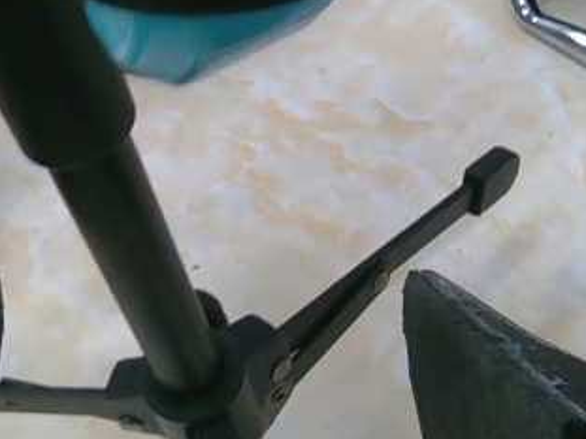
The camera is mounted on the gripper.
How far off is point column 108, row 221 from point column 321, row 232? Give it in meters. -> 0.192 meters
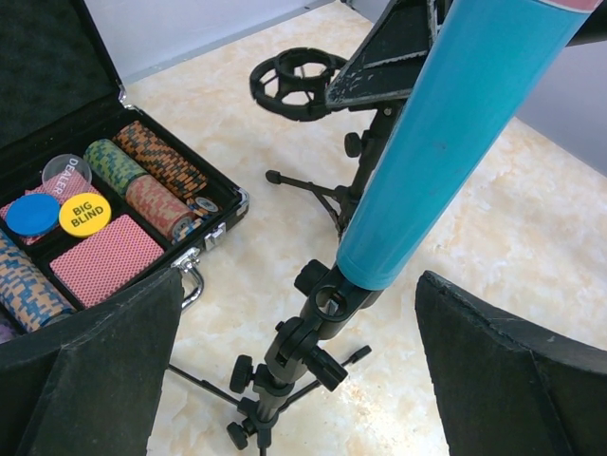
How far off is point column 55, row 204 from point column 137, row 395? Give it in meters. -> 0.381 meters
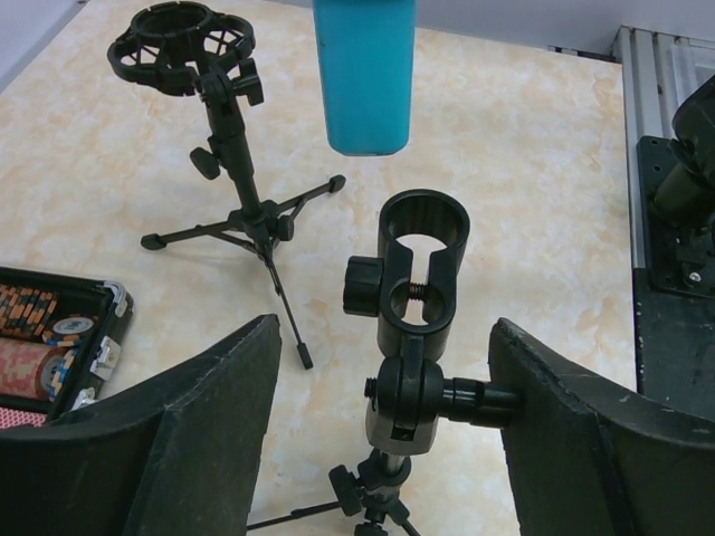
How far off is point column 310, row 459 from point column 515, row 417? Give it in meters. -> 0.280 meters
